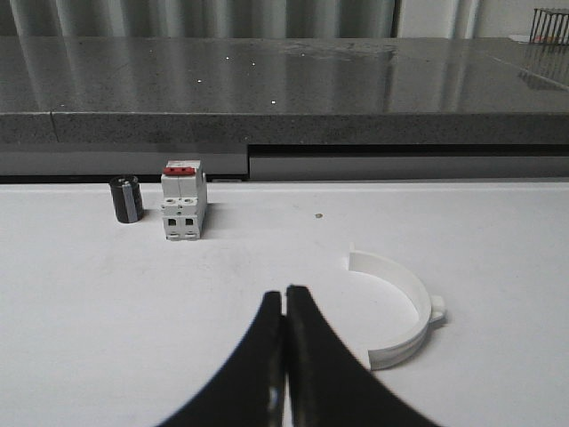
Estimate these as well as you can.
the dark cylinder seen at 125,189 depth (from camera):
47.6 centimeters
true length of the dark cylinder seen at 125,189:
5.3 centimeters
